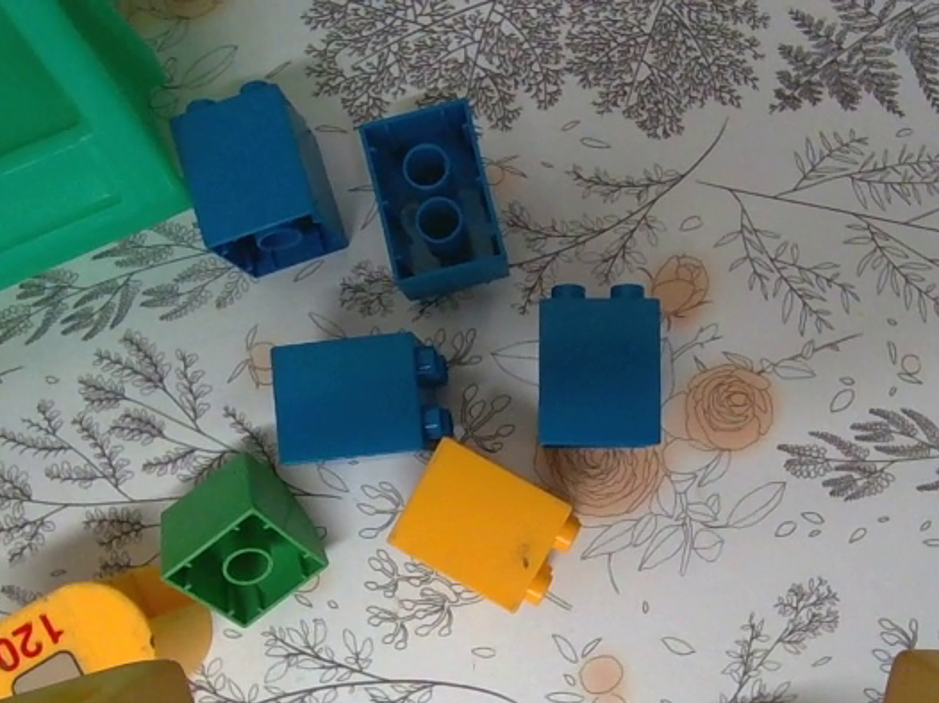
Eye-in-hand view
Which arrow key, left or right, moves a cursor on this image from the blue block at (247, 147) toward the orange lego at (477, 521)?
Answer: Right.
If the photo were read like a map with north at the top, which of the blue block at (247, 147) or the small green lego at (243, 543) would be further north?
Answer: The blue block.
Compared with the blue lego at (600, 347), which side edge of the frame is the blue block at (247, 147) closer to, right or left?
Answer: Left.
To place a cup beside the blue lego at (600, 347) on the side away from the small green lego at (243, 543), should it go left or right of the blue lego at (600, 347) in the image?
Answer: Right.
After flipping this image so left swaps with right, is the small green lego at (243, 543) on the left or right?
Answer: Right.
